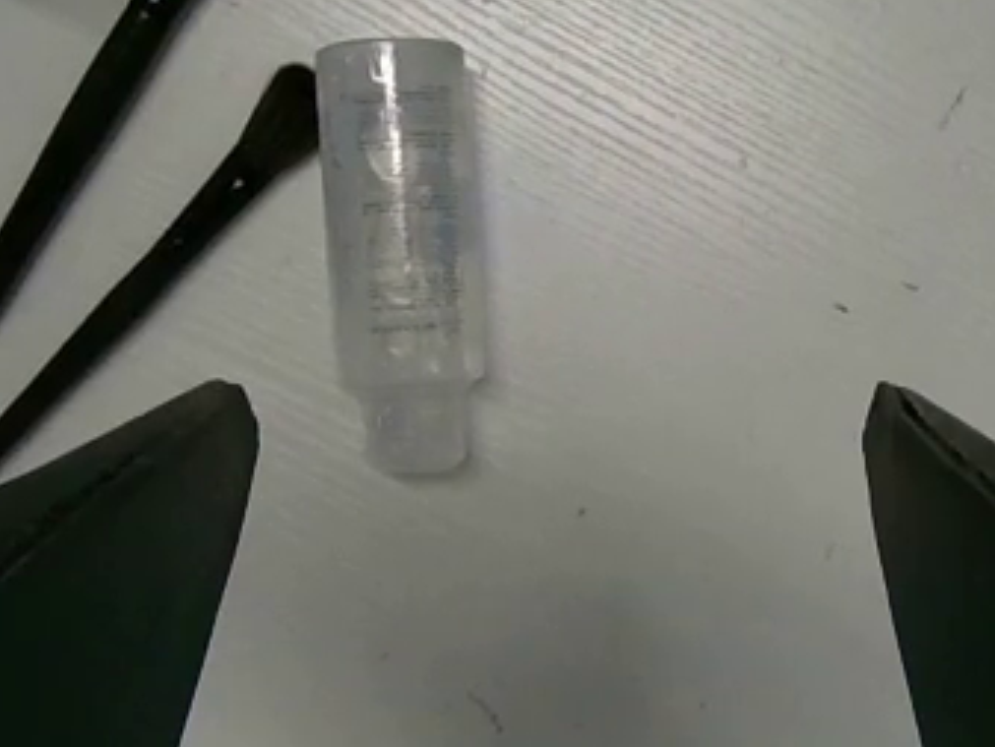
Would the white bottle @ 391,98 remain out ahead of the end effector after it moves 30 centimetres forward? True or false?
false
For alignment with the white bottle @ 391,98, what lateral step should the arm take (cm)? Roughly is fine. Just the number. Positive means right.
-5
